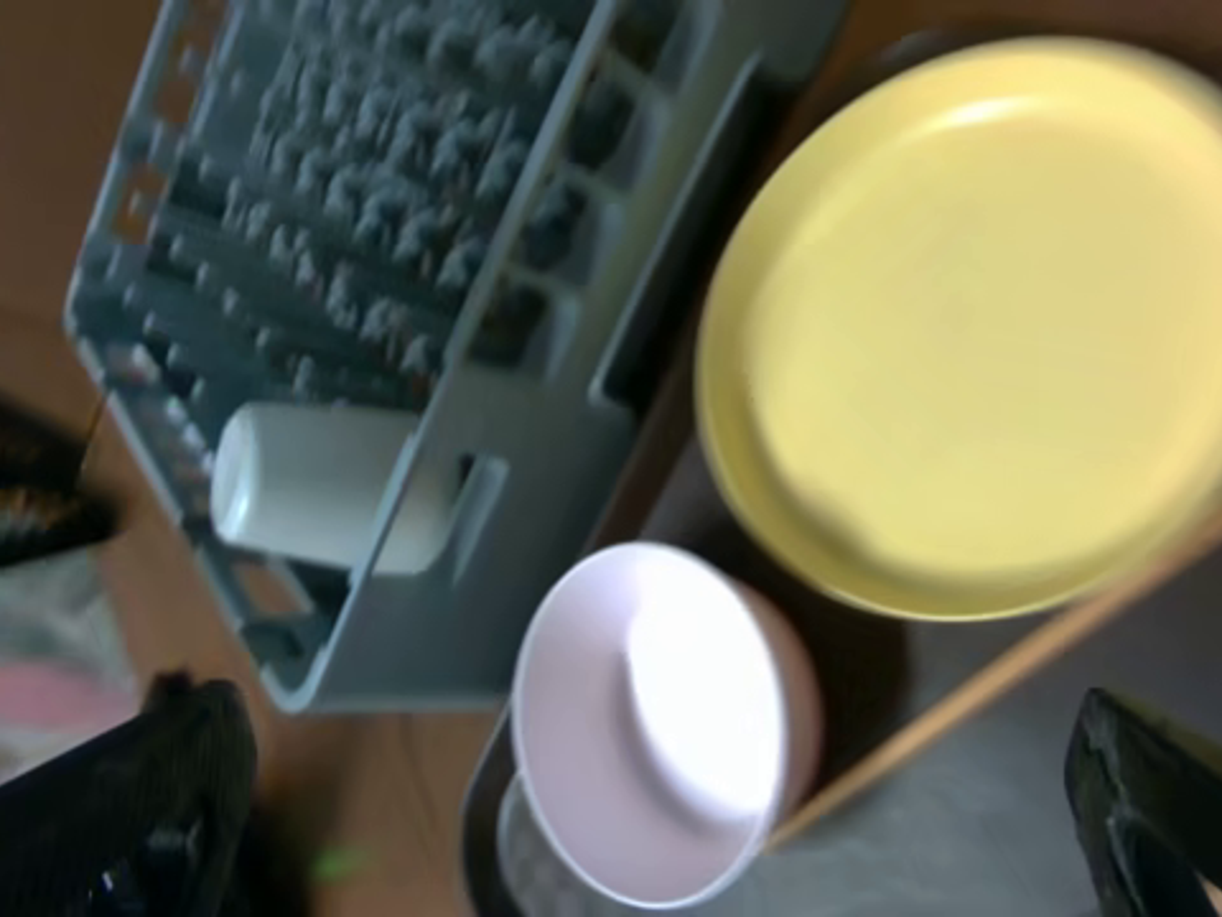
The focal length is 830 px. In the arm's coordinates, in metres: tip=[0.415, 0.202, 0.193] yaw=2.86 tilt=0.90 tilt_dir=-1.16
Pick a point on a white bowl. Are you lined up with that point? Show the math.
White bowl: pixel (665, 734)
Going straight down, the gripper lands at: (1066, 685)
Offset right in the picture ≈ -0.149 m
Offset up in the picture ≈ -0.024 m
Picture right, in the arm's axes = (cos(yaw), sin(yaw)) = (cos(2.86), sin(2.86)) = (-0.961, 0.278)
Picture up, in the arm's axes = (-sin(yaw), cos(yaw)) = (-0.278, -0.961)
Move = offset right × picture right + offset up × picture up = -0.149 × (-0.961, 0.278) + (-0.024) × (-0.278, -0.961) = (0.150, -0.018) m
New position = tip + move = (0.415, 0.202) + (0.150, -0.018) = (0.565, 0.184) m
Distance to move = √(0.150² + (-0.018)²) = 0.151 m
Lined up (within 0.02 m)? 0.151 ≥ 0.02, so no
